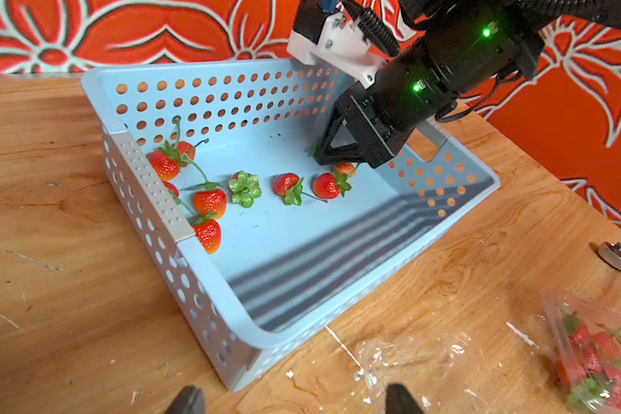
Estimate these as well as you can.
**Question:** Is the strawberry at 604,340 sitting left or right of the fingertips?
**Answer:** Going by the photo, right.

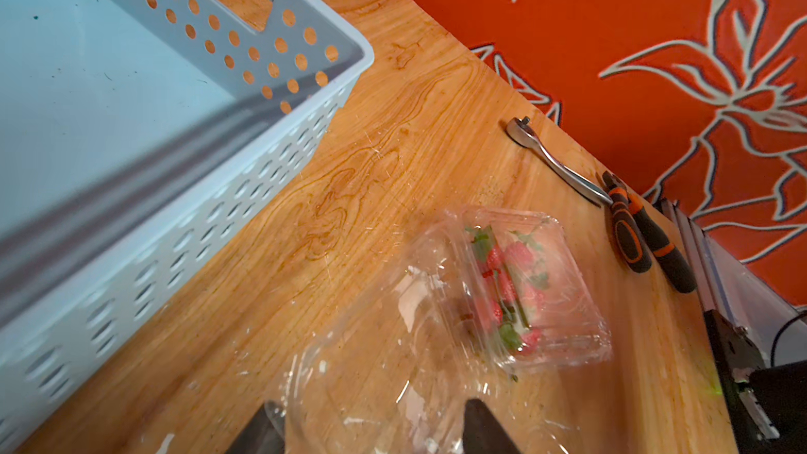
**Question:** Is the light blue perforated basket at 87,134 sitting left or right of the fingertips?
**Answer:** Going by the photo, left.

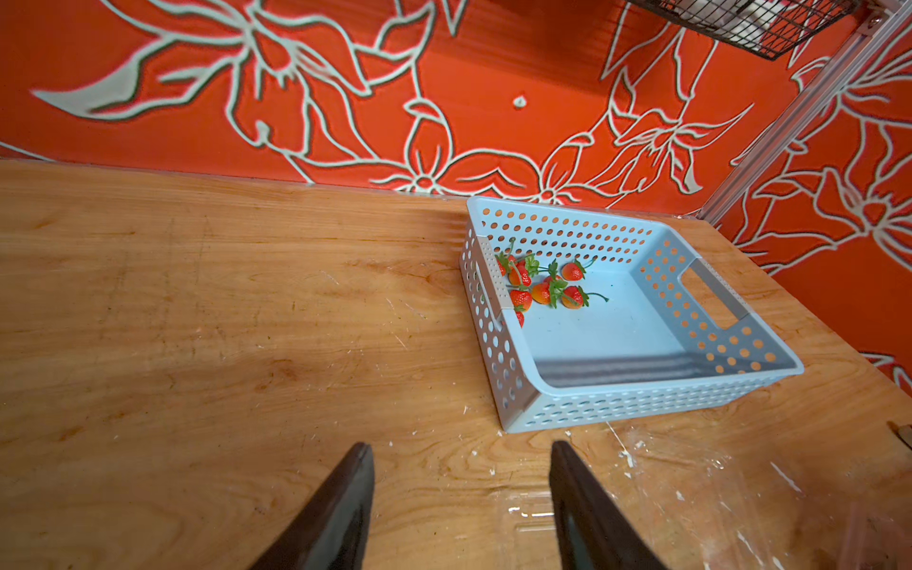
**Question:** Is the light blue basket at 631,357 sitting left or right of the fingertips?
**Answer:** Going by the photo, right.

